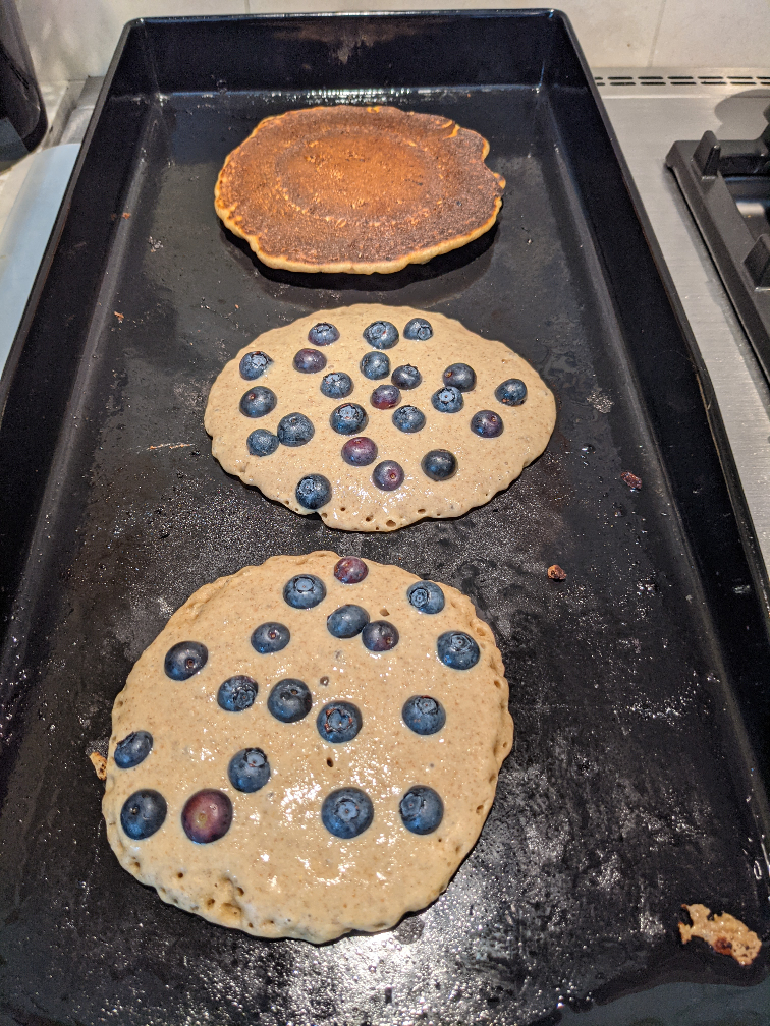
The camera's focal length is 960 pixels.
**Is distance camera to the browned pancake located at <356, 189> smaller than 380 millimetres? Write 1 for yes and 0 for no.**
0

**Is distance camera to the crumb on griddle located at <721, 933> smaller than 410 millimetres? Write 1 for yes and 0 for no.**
1

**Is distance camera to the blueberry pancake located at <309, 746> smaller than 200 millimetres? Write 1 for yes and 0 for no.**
0

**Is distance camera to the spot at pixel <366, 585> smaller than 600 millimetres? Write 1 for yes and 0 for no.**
1

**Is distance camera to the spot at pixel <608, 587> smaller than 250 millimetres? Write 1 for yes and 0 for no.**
0

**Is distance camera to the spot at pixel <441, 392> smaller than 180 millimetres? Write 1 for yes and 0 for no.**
0

